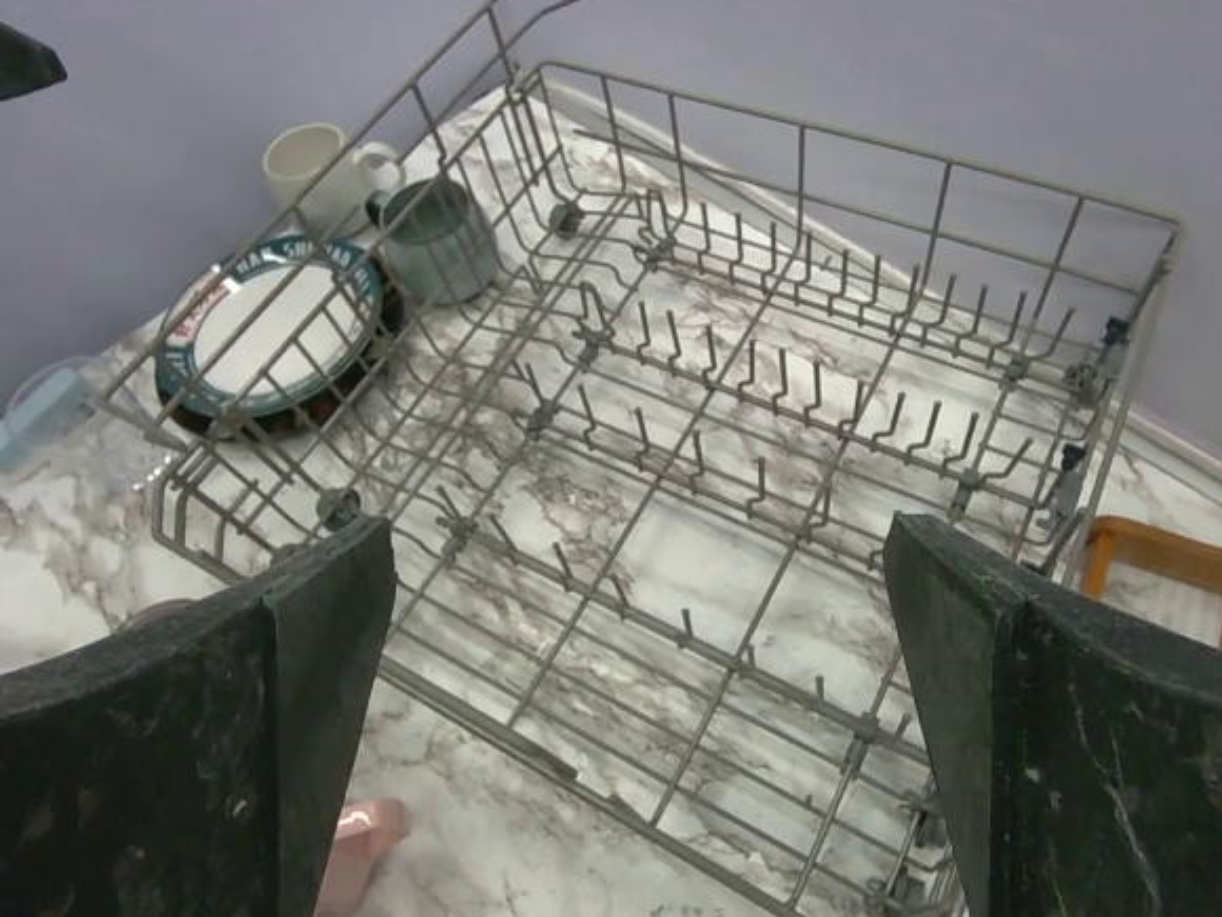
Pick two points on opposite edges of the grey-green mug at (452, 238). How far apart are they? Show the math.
Actual size: about 9.3 cm
Edge pixels: (385, 260), (489, 226)
Apparent size = sqrt((489 - 385)^2 + (260 - 226)^2) = 109 px
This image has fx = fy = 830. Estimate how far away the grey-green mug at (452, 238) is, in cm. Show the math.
Depth = focal length * actual size / apparent size = 830 * 9.3 / 109 = 70.8 cm
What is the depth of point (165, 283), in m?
0.82
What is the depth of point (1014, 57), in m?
0.51
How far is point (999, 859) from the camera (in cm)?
10.1
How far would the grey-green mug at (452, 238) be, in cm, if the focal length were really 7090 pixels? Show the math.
Depth = focal length * actual size / apparent size = 7090 * 9.3 / 109 = 604.9 cm
